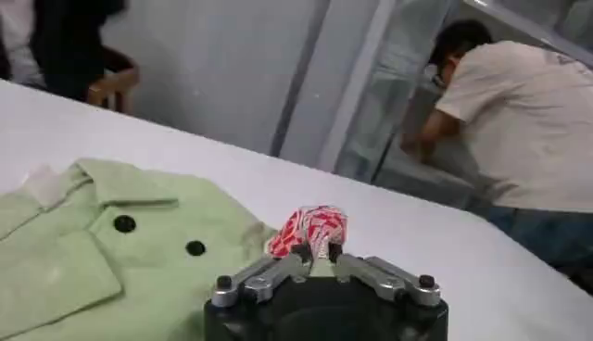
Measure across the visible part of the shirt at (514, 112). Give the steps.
Physical size ≈ 46.9 cm
Opposite edges: (514, 43), (514, 207)
Size in the image = 207 - 43 = 164 px
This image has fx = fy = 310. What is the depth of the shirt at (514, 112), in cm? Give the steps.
Depth = focal length * physical size / size in the image = 310 * 46.9 / 164 = 88.7 cm
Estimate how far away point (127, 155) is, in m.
0.392
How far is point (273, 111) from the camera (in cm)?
180.8
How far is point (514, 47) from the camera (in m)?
0.863
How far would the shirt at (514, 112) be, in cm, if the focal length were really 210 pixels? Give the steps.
Depth = focal length * physical size / size in the image = 210 * 46.9 / 164 = 60.1 cm
